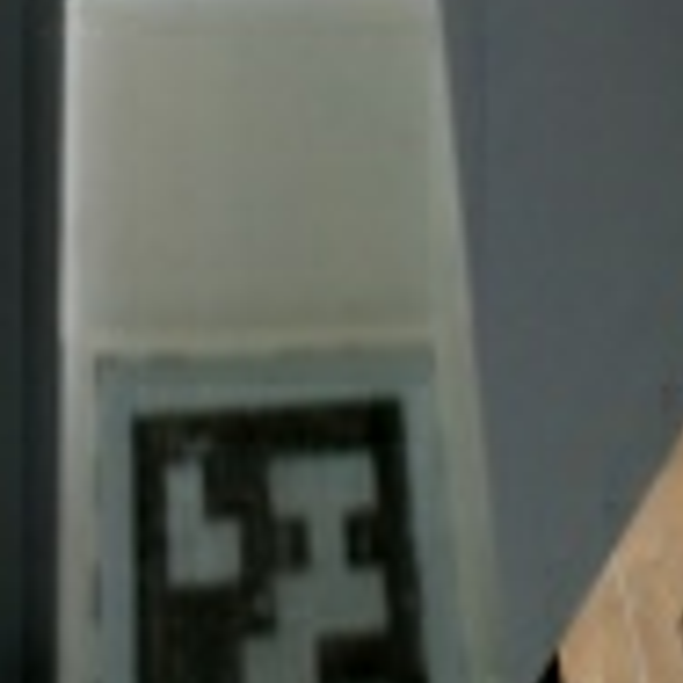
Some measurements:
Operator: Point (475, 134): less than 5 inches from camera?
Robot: No
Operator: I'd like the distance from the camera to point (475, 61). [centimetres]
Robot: Approx. 27.7 centimetres
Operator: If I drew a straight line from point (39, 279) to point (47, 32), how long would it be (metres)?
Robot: Approx. 0.054 metres
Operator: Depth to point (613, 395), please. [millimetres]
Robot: Approx. 362 millimetres
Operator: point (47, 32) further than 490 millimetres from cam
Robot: No
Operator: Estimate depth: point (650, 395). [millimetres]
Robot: Approx. 365 millimetres
